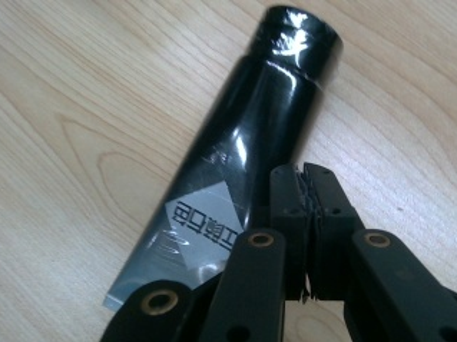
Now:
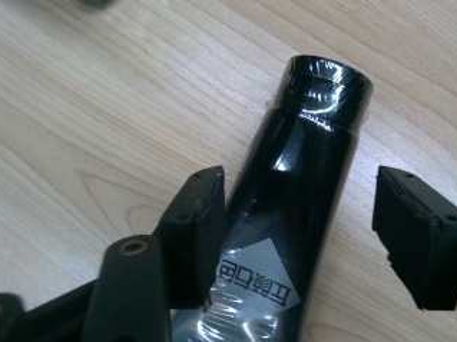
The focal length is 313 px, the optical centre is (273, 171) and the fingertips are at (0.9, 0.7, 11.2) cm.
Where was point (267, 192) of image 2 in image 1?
[225, 136]
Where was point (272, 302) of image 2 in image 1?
[222, 248]
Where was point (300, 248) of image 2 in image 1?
[254, 193]
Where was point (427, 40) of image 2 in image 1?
[412, 15]
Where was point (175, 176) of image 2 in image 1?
[149, 127]
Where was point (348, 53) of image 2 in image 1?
[331, 22]
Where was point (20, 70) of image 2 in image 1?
[18, 19]
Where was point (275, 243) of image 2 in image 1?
[229, 187]
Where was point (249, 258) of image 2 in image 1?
[204, 201]
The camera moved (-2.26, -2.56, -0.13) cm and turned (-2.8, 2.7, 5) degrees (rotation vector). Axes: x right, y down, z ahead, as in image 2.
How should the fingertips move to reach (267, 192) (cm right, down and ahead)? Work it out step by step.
Same point in image 1: (225, 136)
Lens distortion: small
Without the rotation = (225, 136) rotated by (2.8, -2.7, -5) degrees = (206, 125)
Parallax in y = 125 - 192 = -67 px
Pixels from centre = 125 - 171 = -46 px
Depth = (focal length × move down - pixels from centre × move ahead) / parallax = (313 × (-2.56) - (-46) × (-0.13)) / (-67) = (-801.28 - 5.98) / (-67) = -807.26 / (-67) = 12.0 cm
Right of the camera = (x - centre x) × depth / focal length = (267 - 273) × 12.0 / 313 = -0.2 cm
Down from the camera = (y - centre y) × depth / focal length = (192 - 171) × 12.0 / 313 = 0.8 cm
From the fingertips = (right, down, depth) - fingertips = (-0.2, 0.8, 12.0) - (0.9, 0.7, 11.2) = (-1.1, 0.1, 0.8) cm
Between the fingers? maybe
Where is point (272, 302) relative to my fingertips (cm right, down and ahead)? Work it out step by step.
Same point in image 1: (222, 248)
Lens distortion: small
Without the rotation = (222, 248) rotated by (2.8, -2.7, -5) degrees = (214, 237)
Parallax in y = 237 - 302 = -65 px
Pixels from centre = 237 - 171 = 66 px
Depth = (focal length × move down - pixels from centre × move ahead) / parallax = (313 × (-2.56) - 66 × (-0.13)) / (-65) = (-801.28 - (-8.58)) / (-65) = -792.7 / (-65) = 12.2 cm
Right of the camera = (x - centre x) × depth / focal length = (272 - 273) × 12.2 / 313 = 0.0 cm
Down from the camera = (y - centre y) × depth / focal length = (302 - 171) × 12.2 / 313 = 5.1 cm
From the fingertips = (right, down, depth) - fingertips = (0.0, 5.1, 12.2) - (0.9, 0.7, 11.2) = (-0.9, 4.4, 1.0) cm
Between the fingers? no
